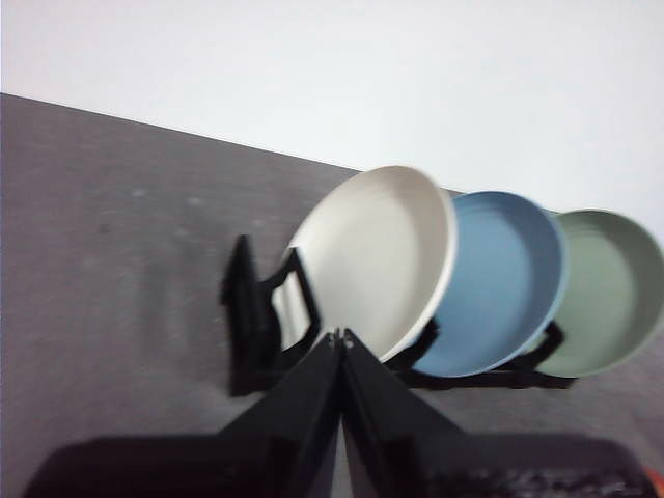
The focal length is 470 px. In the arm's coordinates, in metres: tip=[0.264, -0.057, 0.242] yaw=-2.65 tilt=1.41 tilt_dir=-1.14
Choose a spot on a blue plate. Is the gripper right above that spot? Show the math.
Blue plate: pixel (505, 289)
Spot straight below the gripper: below the image
Error right in the image ≈ 0.210 m
Error up in the image ≈ 0.281 m
Image right, in the arm's axes = (cos(yaw), sin(yaw)) = (cos(-2.65), sin(-2.65)) = (-0.882, -0.472)
Image up, in the arm's axes = (-sin(yaw), cos(yaw)) = (0.472, -0.882)
Move = error right * image right + error up * image up = 0.210 * (-0.882, -0.472) + 0.281 * (0.472, -0.882) = (-0.053, -0.347) m
New position = tip + move = (0.264, -0.057) + (-0.053, -0.347) = (0.211, -0.404) m
Length of the move = sqrt((-0.053)^2 + (-0.347)^2) = 0.351 m
Lined up (within 0.02 m)? 0.351 >= 0.02, so no
